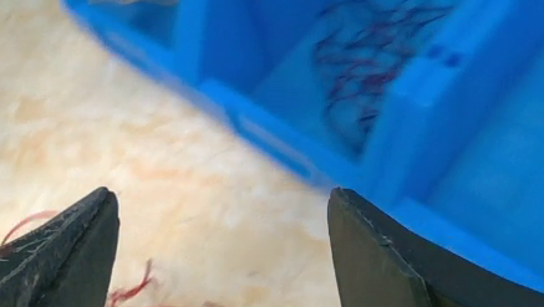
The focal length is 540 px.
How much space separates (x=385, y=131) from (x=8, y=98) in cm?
35.1

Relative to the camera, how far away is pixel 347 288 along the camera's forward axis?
0.426 feet

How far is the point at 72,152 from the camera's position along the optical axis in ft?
1.388

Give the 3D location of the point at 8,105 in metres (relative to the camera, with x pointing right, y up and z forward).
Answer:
(-0.234, 0.043, 0.462)

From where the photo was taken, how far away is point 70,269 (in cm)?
10.4

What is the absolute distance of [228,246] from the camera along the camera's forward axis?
0.361 m

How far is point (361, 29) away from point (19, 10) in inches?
13.63

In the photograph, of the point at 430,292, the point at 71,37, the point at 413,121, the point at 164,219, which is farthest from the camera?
the point at 71,37

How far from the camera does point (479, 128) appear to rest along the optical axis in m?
0.368

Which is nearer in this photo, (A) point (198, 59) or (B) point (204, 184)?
(A) point (198, 59)

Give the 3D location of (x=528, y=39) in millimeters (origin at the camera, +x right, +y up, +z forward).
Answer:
(165, 74, 352)

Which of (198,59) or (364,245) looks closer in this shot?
(364,245)

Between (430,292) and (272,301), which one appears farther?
(272,301)

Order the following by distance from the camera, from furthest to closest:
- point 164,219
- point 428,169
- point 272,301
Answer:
point 164,219, point 272,301, point 428,169

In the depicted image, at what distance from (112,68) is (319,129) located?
19.6cm

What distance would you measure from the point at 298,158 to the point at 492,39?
0.127 metres

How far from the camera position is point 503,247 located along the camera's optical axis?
33.0 centimetres

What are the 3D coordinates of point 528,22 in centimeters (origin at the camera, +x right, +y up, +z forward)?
(15.5, 8.0, 33.1)

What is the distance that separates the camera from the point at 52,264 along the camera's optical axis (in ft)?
0.308

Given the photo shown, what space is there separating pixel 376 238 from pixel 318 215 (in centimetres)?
25.7

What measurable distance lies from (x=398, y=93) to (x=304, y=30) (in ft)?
0.601

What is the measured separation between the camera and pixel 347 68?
41.2 centimetres

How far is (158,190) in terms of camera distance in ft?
1.285
